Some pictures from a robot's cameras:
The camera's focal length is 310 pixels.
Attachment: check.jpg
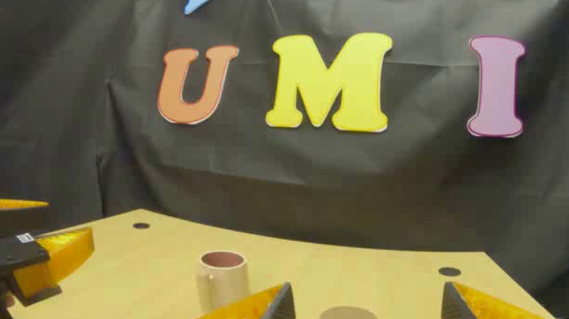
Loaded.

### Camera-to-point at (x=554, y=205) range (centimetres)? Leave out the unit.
52.7

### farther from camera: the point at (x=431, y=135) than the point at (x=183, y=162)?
No.

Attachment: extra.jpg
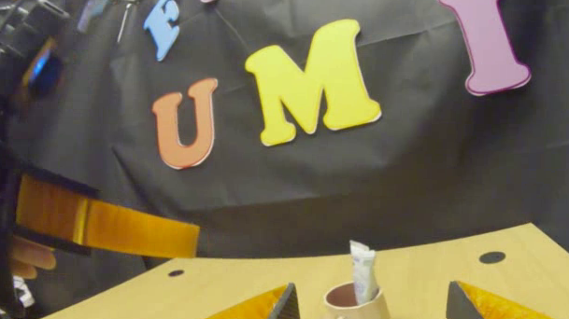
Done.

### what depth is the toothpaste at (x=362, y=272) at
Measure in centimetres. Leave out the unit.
29.4

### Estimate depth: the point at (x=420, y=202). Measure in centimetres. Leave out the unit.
65.8

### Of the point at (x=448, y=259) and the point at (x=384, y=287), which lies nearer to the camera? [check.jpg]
point at (x=384, y=287)

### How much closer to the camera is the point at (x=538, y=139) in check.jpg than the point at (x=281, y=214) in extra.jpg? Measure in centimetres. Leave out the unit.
29.2

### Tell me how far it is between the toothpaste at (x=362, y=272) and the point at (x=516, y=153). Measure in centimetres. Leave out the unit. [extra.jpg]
49.6

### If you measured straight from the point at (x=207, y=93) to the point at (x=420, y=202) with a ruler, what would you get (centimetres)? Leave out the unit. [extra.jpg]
76.9

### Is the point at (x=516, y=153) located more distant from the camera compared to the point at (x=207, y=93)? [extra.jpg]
No.

